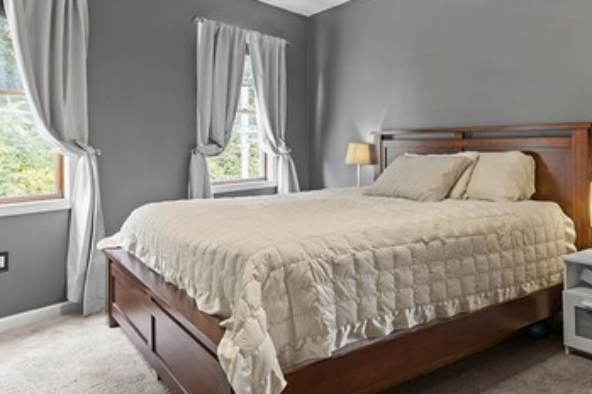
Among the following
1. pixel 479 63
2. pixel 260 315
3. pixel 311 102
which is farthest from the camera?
pixel 311 102

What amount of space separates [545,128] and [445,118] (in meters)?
1.02

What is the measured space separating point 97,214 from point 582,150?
353cm

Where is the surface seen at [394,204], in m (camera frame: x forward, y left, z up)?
(3.06, -0.64, -0.04)

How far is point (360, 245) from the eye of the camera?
2.10 m

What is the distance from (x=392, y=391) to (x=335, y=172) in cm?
319

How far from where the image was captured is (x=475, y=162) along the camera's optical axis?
133 inches

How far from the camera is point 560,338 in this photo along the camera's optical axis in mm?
2959

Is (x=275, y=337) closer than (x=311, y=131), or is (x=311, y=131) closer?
(x=275, y=337)

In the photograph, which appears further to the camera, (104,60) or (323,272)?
(104,60)

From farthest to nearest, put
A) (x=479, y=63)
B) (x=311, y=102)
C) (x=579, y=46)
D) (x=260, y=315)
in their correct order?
(x=311, y=102), (x=479, y=63), (x=579, y=46), (x=260, y=315)

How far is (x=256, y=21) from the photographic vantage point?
5.03 metres

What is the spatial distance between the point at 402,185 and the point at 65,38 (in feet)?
8.88

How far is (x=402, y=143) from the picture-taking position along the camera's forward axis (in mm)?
4435

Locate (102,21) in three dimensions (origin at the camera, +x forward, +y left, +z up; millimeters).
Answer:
(4054, 1506, 1419)

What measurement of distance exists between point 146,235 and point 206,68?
2137 millimetres

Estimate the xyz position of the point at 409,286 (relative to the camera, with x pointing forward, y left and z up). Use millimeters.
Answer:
(2220, -527, -397)

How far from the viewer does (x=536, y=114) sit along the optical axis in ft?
10.7

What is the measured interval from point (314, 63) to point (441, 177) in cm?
278

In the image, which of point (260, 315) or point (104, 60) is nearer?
point (260, 315)

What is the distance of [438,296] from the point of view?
2310 millimetres

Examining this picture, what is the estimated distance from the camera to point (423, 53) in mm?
4206

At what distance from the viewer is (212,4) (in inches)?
184
